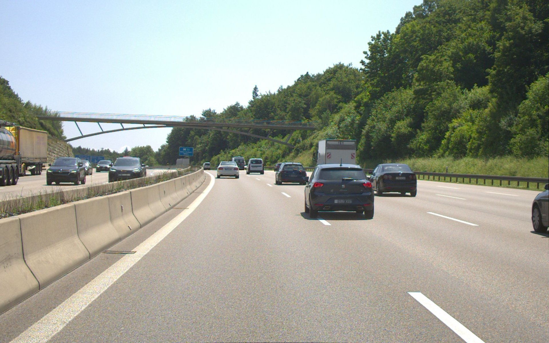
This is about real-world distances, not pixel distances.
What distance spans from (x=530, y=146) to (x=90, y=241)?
68.3m

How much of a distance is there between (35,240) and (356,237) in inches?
372

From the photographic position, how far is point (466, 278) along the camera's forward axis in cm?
1286

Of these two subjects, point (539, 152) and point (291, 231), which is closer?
point (291, 231)

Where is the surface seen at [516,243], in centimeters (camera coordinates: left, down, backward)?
(-464, 142, -1863)

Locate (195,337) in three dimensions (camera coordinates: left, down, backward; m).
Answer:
(0.66, 1.43, -8.36)

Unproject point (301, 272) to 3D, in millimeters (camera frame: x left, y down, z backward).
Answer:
(-389, 1406, -13259)

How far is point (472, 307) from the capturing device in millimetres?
10319

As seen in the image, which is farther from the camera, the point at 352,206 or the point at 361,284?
the point at 352,206

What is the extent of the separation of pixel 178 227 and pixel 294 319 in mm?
12700

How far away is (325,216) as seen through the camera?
80.0 ft

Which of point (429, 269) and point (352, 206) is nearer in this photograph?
point (429, 269)

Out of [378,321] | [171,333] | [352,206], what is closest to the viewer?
[171,333]

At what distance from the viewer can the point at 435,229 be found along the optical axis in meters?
21.7

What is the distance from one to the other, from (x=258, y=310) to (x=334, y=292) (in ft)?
5.14

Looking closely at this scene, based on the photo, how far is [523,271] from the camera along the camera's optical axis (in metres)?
13.7

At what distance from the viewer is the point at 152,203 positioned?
23.9 m

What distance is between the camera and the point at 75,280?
477 inches

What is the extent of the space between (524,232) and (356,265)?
27.2ft

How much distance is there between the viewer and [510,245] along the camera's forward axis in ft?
59.1

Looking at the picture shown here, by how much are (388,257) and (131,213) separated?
654 centimetres

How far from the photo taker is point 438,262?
48.5ft

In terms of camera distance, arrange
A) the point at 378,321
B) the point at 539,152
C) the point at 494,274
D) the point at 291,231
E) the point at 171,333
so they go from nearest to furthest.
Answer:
1. the point at 171,333
2. the point at 378,321
3. the point at 494,274
4. the point at 291,231
5. the point at 539,152
